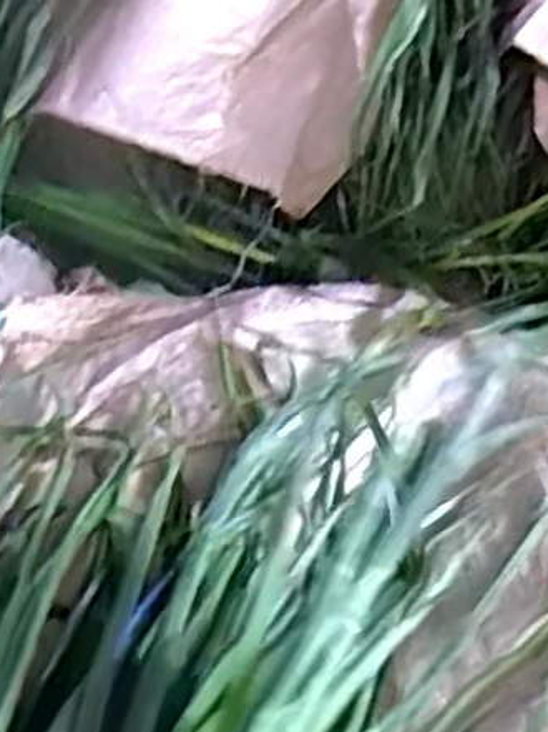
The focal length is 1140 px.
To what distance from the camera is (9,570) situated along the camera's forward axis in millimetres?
561

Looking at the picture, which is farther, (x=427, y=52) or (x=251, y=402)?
(x=427, y=52)

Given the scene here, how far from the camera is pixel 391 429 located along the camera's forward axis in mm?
709

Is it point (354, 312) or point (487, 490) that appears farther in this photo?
point (354, 312)

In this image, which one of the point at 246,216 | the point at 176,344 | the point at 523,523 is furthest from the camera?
the point at 246,216

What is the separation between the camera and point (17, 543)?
57.9cm

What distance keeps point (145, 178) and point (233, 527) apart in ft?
1.836

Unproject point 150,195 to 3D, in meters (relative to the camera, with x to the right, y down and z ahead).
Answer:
(-0.117, -0.162, 1.075)

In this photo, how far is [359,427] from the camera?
685mm

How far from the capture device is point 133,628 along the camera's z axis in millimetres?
501

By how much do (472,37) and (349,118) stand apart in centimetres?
13.1

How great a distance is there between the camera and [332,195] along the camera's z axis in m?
1.003

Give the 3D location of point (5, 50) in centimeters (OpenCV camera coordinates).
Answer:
(-24.0, -28.3, 101.8)

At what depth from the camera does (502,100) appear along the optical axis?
955mm

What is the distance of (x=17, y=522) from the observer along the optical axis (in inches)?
23.59

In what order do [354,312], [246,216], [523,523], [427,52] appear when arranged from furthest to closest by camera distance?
[246,216] > [427,52] > [354,312] > [523,523]

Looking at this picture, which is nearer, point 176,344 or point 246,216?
point 176,344

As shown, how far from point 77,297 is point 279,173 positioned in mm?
250

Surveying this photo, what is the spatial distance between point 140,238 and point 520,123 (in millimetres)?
374

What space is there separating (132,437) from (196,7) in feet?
1.518

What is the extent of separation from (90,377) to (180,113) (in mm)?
339

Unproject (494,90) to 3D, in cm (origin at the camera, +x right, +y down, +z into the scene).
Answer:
(18.9, -23.7, 95.4)

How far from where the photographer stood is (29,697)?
1.557 feet
